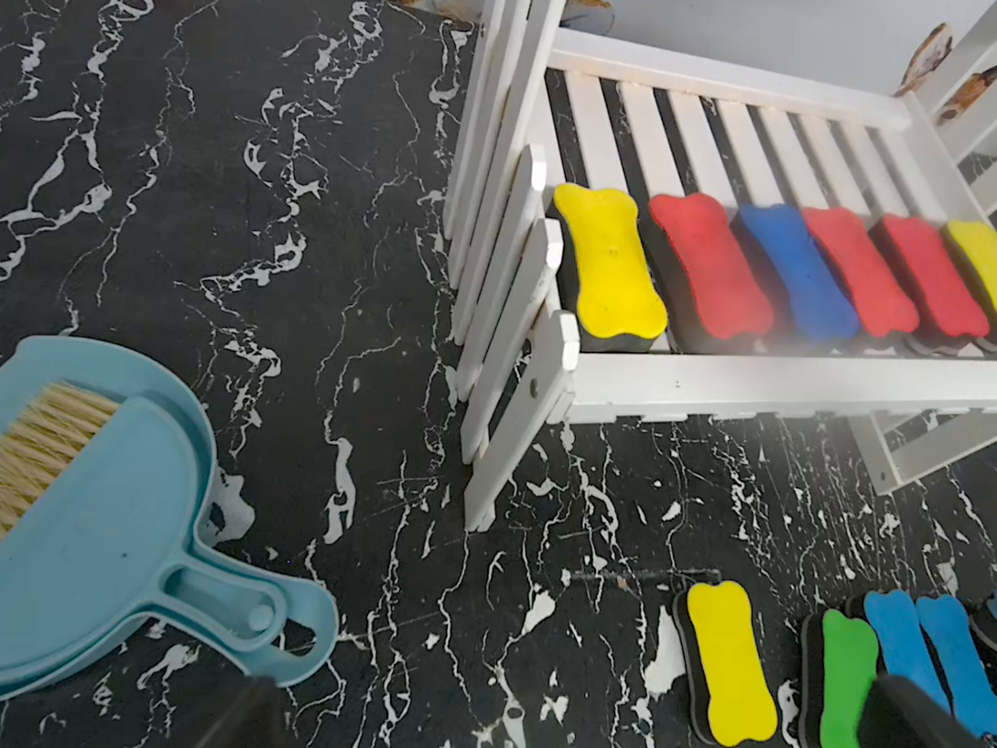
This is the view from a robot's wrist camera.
1. Operator question: is the light blue dustpan at <103, 559> to the gripper's left in this view? Answer yes or no.
Yes.
2. In the direction the fingers point, how far is the light blue dustpan at <103, 559> ahead of the jaws? Round it.
About 13 cm.
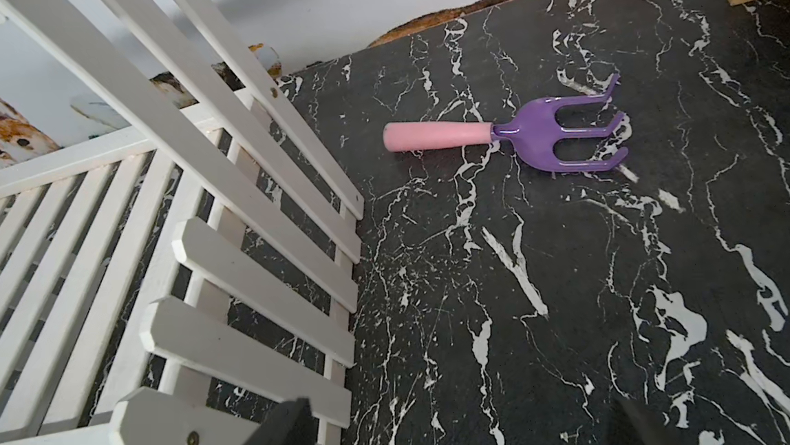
3. Operator question: is the purple-and-pink toy fork at <534, 131> to the gripper's left in this view? Answer yes or no.
No.
4. In the direction the fingers point, how far is the purple-and-pink toy fork at <534, 131> ahead of the jaws? Round it.
About 29 cm.
